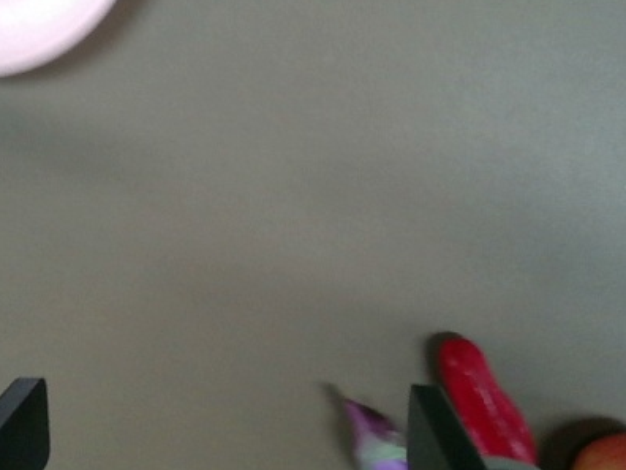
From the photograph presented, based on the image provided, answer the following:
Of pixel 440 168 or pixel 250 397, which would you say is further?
pixel 250 397

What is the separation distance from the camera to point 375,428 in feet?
1.31

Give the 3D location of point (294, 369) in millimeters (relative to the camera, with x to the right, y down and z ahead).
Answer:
(-13, 87, 409)

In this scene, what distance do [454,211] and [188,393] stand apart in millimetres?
208

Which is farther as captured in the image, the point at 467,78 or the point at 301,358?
the point at 301,358

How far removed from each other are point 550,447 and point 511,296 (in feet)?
0.38

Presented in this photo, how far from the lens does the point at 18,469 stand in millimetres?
133

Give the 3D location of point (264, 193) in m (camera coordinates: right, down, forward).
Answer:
(-0.030, -0.026, 0.374)

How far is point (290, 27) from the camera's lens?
13.70 inches

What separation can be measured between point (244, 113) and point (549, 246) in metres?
0.21

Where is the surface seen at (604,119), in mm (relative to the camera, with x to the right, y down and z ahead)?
(175, -70, 377)

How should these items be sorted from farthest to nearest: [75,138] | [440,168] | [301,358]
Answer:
1. [301,358]
2. [440,168]
3. [75,138]

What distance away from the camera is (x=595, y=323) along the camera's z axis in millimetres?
415

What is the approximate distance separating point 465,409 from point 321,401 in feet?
0.30

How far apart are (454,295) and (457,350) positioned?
3.4 centimetres

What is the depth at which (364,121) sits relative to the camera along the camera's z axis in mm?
367

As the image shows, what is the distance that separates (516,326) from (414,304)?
0.07 meters

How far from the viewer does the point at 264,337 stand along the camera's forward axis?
401 mm

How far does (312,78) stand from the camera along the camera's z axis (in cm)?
35.7

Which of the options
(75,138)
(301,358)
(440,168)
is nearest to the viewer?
(75,138)

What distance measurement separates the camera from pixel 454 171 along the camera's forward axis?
14.93 inches

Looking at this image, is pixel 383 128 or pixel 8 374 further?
pixel 8 374

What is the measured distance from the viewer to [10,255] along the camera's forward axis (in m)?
0.37
